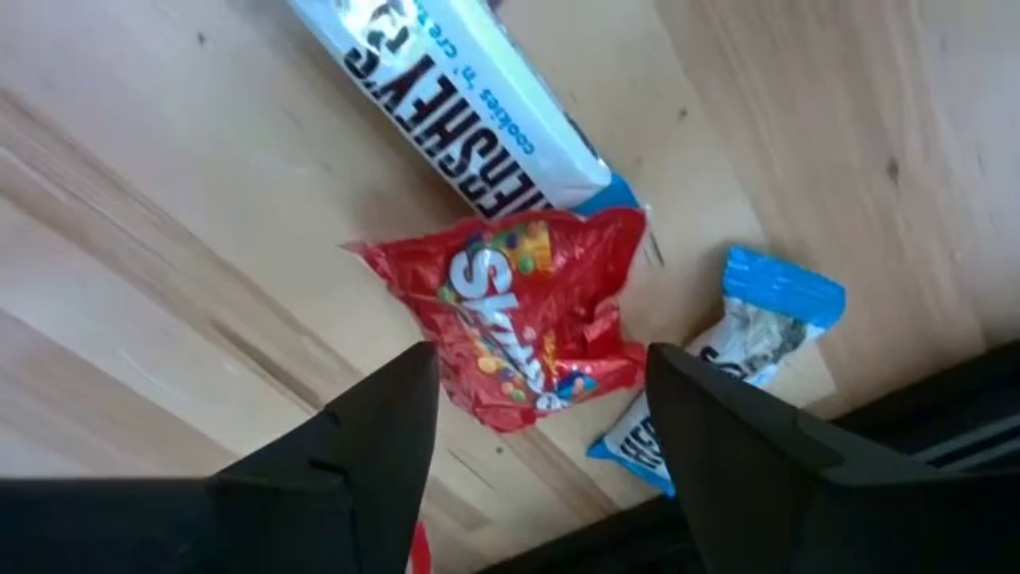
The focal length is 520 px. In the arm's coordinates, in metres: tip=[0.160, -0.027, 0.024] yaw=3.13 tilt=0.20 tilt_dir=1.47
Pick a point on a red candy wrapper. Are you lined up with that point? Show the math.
Red candy wrapper: pixel (507, 284)
Going straight down, the gripper lands at: (553, 330)
Error right in the picture ~ -0.010 m
Error up in the picture ~ 0.013 m
Picture right, in the arm's axes = (cos(yaw), sin(yaw)) = (cos(3.13), sin(3.13)) = (-1.000, 0.012)
Picture up, in the arm's axes = (-sin(yaw), cos(yaw)) = (-0.012, -1.000)
Move = error right * picture right + error up * picture up = -0.010 * (-1.000, 0.012) + 0.013 * (-0.012, -1.000) = (0.010, -0.013) m
New position = tip + move = (0.160, -0.027) + (0.010, -0.013) = (0.170, -0.040) m
Distance to move = sqrt(0.010**2 + (-0.013)**2) = 0.016 m
Lined up (within 0.02 m)? 0.016 < 0.02, so yes
